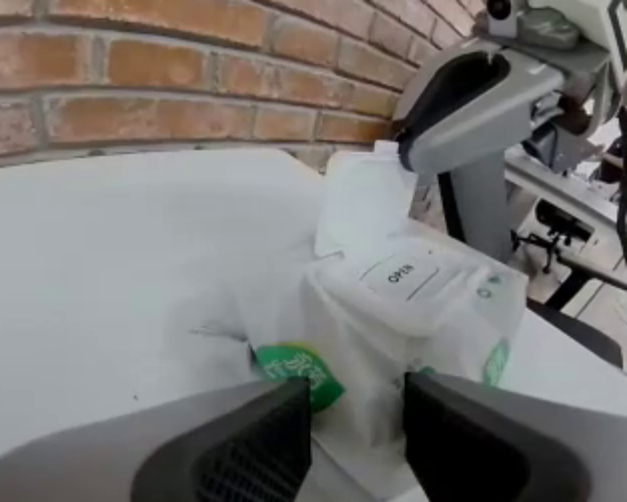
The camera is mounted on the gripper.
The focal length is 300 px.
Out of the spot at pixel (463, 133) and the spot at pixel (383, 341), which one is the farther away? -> the spot at pixel (463, 133)
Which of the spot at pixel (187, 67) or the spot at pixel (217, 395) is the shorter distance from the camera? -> the spot at pixel (217, 395)
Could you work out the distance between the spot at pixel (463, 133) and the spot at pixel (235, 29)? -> 0.304 m
